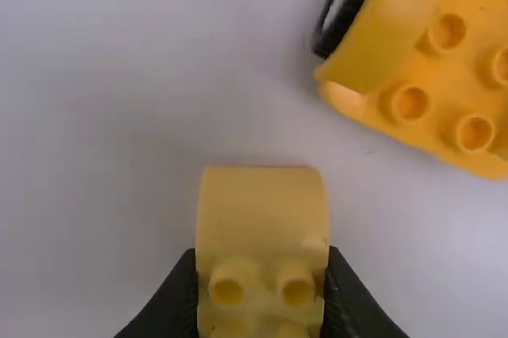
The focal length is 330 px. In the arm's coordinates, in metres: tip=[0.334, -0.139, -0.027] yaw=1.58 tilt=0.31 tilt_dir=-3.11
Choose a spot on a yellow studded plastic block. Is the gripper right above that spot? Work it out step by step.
Yellow studded plastic block: at (263, 242)
Spot straight below the gripper: (259, 268)
Gap right in the image: about 0.000 m
Gap up in the image: about 0.015 m
Image right, in the arm's axes = (cos(yaw), sin(yaw)) = (cos(1.58), sin(1.58)) = (-0.009, 1.000)
Image up, in the arm's axes = (-sin(yaw), cos(yaw)) = (-1.000, -0.009)
Move = gap right * image right + gap up * image up = 0.000 * (-0.009, 1.000) + 0.015 * (-1.000, -0.009) = (-0.015, 0.000) m
Goal = tip + move = (0.334, -0.139) + (-0.015, 0.000) = (0.319, -0.139) m
Length of the move = sqrt((-0.015)^2 + 0.000^2) = 0.015 m
Lined up (within 0.02 m)? 0.015 < 0.02, so yes
